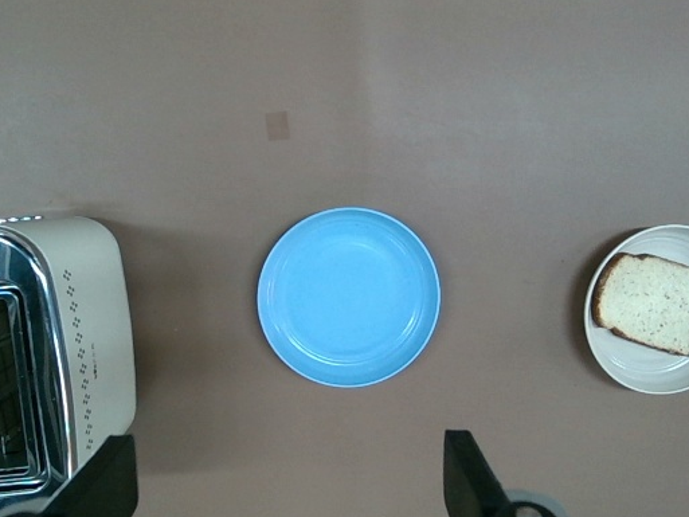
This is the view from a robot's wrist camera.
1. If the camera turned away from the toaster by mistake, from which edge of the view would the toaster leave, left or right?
Left.
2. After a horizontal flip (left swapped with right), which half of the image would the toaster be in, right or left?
Right.
